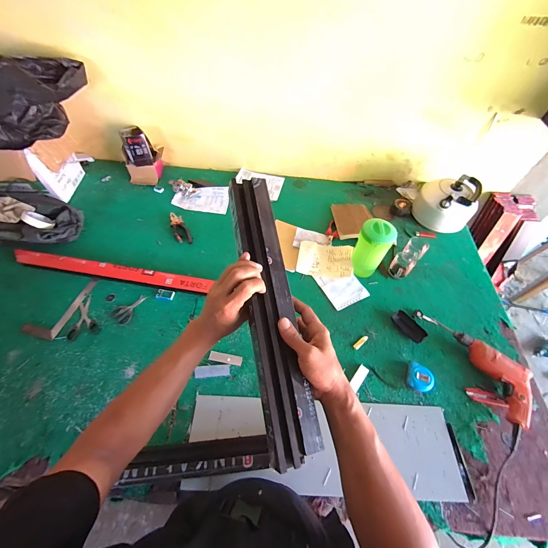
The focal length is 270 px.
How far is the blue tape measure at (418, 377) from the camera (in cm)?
75.7
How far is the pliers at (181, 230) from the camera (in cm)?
105.1
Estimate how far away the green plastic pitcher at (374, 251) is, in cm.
90.3
